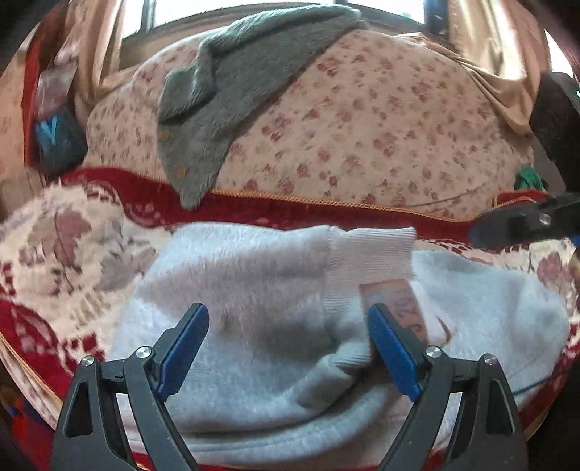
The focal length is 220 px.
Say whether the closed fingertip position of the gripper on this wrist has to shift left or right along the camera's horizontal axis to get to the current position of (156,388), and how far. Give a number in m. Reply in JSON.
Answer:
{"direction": "left", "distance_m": 0.043}

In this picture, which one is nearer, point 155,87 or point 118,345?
point 118,345

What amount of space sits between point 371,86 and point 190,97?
44.5 centimetres

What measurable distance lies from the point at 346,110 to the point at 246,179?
0.955 feet

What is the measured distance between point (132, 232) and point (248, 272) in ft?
1.287

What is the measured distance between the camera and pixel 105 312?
216 mm

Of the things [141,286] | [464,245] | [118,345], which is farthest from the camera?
[464,245]

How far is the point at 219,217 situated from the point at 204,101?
28.8cm

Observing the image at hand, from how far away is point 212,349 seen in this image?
12.9 centimetres

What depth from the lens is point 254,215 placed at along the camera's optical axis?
1.530ft

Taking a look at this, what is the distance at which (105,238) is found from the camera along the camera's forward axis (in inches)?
13.32

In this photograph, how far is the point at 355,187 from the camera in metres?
0.472

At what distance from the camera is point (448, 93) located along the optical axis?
0.411m

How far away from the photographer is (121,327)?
128 millimetres

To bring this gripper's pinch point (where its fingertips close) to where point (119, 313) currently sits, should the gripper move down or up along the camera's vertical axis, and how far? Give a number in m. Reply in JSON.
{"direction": "down", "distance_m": 0.056}

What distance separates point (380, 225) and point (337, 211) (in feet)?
0.325

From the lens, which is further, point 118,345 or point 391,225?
point 391,225

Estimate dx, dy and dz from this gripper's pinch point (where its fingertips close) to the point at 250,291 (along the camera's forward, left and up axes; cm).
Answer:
(1.7, 2.5, 0.2)

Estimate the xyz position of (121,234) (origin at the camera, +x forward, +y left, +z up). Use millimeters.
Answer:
(372, 351, 18)

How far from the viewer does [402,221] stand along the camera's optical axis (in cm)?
46.3

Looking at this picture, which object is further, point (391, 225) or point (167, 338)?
point (391, 225)

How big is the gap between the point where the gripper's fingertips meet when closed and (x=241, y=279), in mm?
39

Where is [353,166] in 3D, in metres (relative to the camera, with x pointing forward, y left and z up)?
(0.467, -0.147, 0.174)

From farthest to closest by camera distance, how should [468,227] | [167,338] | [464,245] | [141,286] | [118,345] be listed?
[468,227] > [464,245] > [141,286] > [118,345] > [167,338]

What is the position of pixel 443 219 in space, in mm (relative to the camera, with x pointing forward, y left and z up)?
(470, -397, 63)

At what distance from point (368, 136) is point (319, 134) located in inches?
4.56

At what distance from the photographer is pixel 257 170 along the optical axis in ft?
1.557
